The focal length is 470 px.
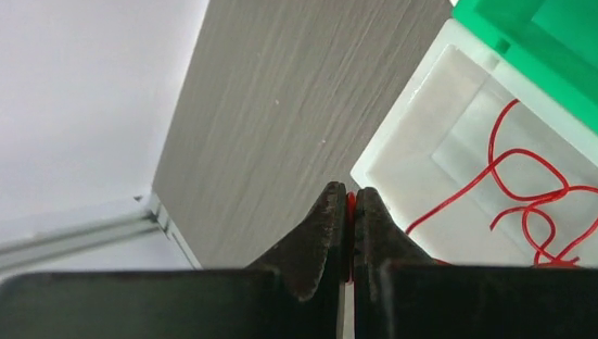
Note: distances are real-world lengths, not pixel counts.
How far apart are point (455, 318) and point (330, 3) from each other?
0.40 meters

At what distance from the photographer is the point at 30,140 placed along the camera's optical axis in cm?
56.0

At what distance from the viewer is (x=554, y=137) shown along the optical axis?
0.28 meters

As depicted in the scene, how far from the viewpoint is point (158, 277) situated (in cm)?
3.7

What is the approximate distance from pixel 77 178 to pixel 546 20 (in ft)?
1.91

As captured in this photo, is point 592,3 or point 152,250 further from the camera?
point 152,250

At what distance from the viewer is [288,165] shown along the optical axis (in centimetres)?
47.5

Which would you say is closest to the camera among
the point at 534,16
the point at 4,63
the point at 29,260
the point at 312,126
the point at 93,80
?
the point at 534,16

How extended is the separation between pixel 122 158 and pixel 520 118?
0.52m

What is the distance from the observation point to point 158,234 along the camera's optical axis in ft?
2.49

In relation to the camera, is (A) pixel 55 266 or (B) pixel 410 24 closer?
(B) pixel 410 24

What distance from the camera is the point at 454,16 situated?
0.23 meters

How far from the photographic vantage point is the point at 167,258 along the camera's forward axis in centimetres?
73.7

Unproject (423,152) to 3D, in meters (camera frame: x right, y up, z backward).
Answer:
(0.090, 0.012, -0.328)

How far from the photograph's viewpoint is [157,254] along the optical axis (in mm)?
736

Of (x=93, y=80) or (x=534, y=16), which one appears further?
(x=93, y=80)

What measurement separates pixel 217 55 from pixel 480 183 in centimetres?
33.6

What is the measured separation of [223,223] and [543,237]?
1.242 ft

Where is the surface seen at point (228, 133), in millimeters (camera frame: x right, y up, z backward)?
(-78, 42, -542)

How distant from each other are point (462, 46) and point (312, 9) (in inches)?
8.36

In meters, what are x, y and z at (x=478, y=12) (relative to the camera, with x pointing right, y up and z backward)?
(0.091, 0.080, -0.225)

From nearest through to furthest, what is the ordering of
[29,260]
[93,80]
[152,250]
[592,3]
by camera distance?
[592,3] < [93,80] < [29,260] < [152,250]

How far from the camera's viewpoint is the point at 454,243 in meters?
0.28
